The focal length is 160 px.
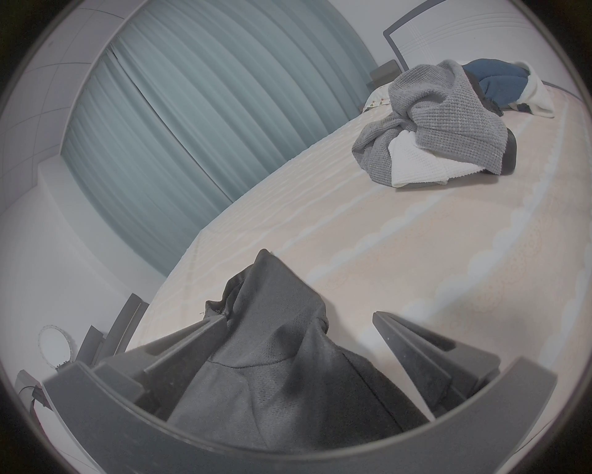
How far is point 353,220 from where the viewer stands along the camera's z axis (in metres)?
0.180

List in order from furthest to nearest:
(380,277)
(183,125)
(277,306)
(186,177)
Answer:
(186,177), (183,125), (277,306), (380,277)

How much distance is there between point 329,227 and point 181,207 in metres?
1.666

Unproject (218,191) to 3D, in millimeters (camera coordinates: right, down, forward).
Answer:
(-685, -401, 1306)

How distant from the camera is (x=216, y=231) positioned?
67.2 cm

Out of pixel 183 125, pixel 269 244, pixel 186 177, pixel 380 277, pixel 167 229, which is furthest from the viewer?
pixel 167 229

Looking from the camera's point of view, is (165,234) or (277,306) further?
(165,234)

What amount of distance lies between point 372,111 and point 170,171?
161.9 cm

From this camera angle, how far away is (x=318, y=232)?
0.204 metres

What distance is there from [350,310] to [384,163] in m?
0.181

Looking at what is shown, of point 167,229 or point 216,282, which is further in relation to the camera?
point 167,229

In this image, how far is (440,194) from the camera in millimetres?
124

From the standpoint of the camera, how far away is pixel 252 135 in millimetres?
1080

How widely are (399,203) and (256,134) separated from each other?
1.261m

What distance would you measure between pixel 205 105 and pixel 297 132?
2.482 feet

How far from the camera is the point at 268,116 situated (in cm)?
102.1

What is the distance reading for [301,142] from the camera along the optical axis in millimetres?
1152

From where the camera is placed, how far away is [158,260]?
1726 millimetres

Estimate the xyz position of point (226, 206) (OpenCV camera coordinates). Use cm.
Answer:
(-63.4, -27.9, 138.1)

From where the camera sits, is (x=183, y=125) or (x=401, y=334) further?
(x=183, y=125)

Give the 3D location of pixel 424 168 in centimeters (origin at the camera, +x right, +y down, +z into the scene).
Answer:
(13.0, -6.9, 12.7)

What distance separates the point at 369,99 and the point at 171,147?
5.083 ft

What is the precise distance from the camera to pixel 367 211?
17.5 centimetres
